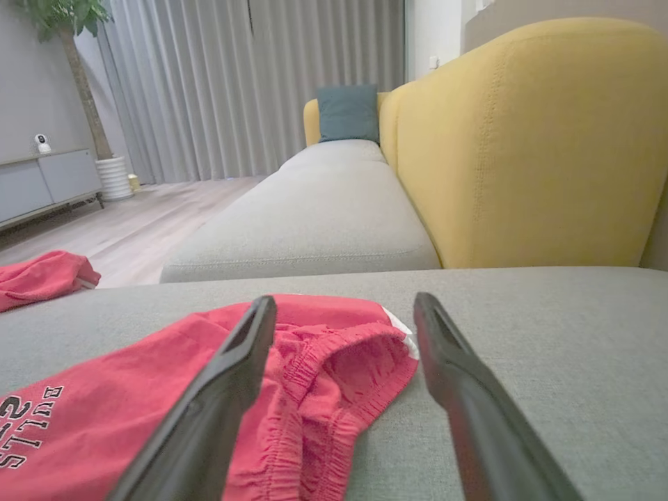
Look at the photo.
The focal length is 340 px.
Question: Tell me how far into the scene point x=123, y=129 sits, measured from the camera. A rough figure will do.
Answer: 13 ft.

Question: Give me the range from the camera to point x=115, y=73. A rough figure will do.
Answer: 12 ft.

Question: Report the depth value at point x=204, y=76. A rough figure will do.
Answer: 12 ft.

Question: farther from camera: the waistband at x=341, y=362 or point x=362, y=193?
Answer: Point x=362, y=193.

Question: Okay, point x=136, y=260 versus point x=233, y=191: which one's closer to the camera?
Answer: Point x=136, y=260.

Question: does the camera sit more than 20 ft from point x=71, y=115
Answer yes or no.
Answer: No.

